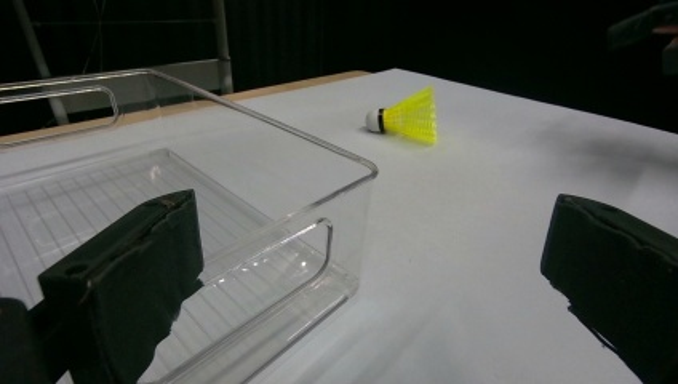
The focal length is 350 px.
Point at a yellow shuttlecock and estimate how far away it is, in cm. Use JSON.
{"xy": [406, 117], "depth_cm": 39.3}
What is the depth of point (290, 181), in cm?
22.0
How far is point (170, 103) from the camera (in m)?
0.303
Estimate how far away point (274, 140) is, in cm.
21.5
